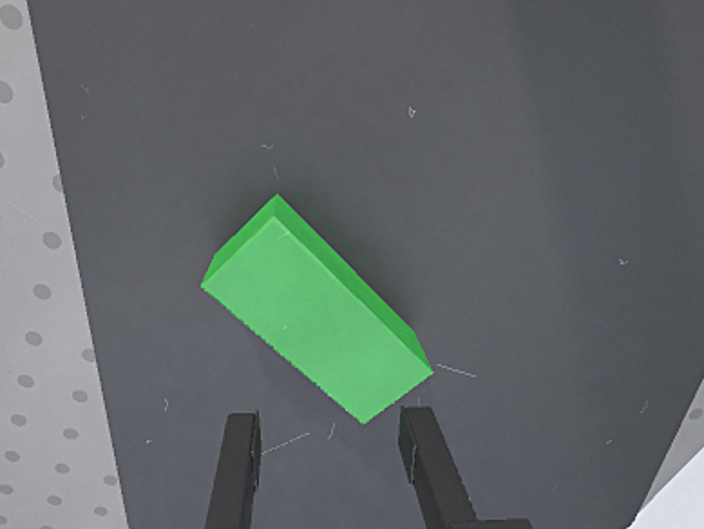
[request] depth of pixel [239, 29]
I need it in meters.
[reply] 0.201 m
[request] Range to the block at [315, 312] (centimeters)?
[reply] 20.7 cm
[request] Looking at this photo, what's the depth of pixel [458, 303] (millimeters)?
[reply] 266 mm
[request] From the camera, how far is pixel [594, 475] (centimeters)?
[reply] 33.2 cm
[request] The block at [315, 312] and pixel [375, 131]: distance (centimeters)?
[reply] 9.3 cm
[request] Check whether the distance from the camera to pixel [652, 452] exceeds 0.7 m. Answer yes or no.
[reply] no
